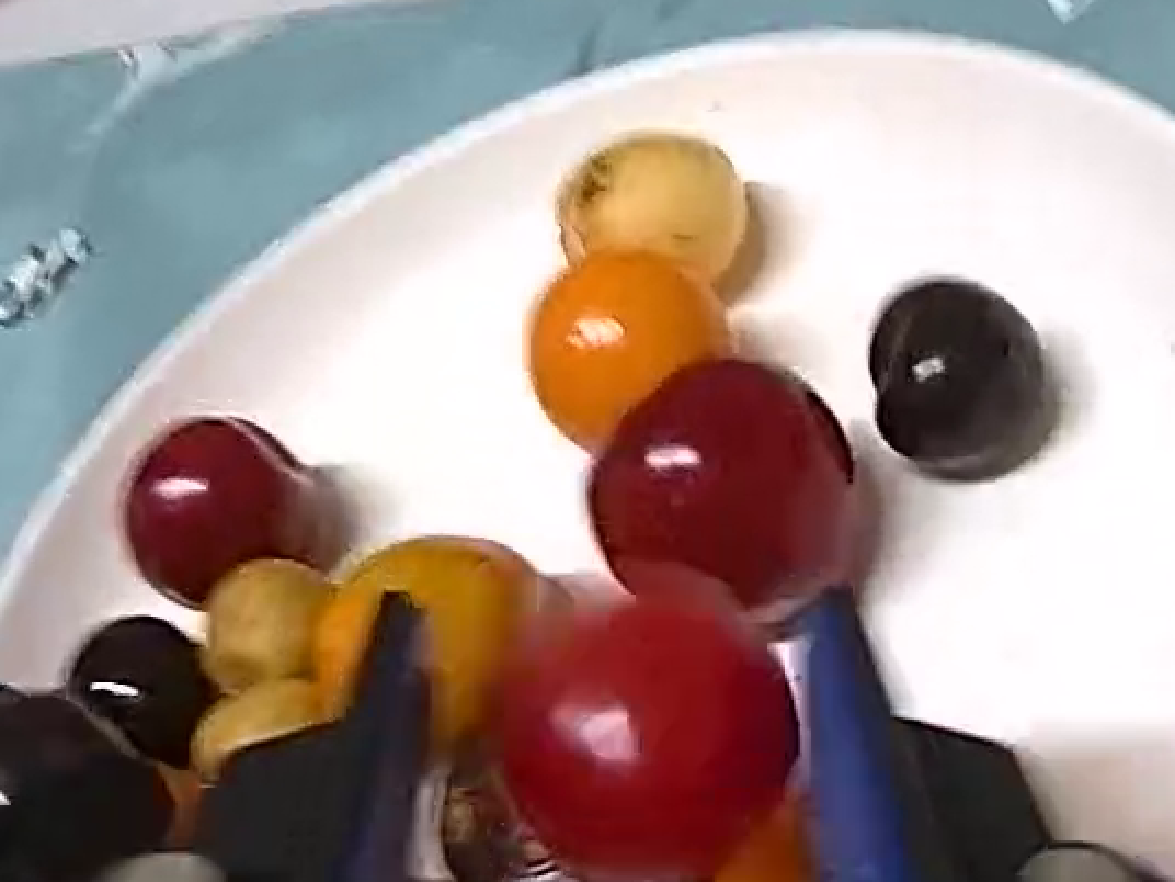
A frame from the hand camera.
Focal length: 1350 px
<question>In top-left-origin pixel coordinates, would checking whether the y of the red fruit at (x=641, y=736) exceeds the y of the black plum return true?
[1] no
[2] yes</question>
<answer>2</answer>
<question>Which half of a non-mirrored copy of this photo contains the black plum, left or right?
[1] left
[2] right</question>
<answer>2</answer>
<question>If a robot cleared objects in order of distance from the camera, farthest first, would the red fruit at (x=641, y=736) be cleared before the black plum?
[1] yes
[2] no</question>
<answer>2</answer>
<question>Is it wrong to say that the red fruit at (x=641, y=736) sits right of the black plum from the camera's point of view?
[1] yes
[2] no</question>
<answer>1</answer>
<question>Working up from the photo's lower edge, would the red fruit at (x=641, y=736) be met sooner than the black plum?
[1] no
[2] yes</question>
<answer>2</answer>
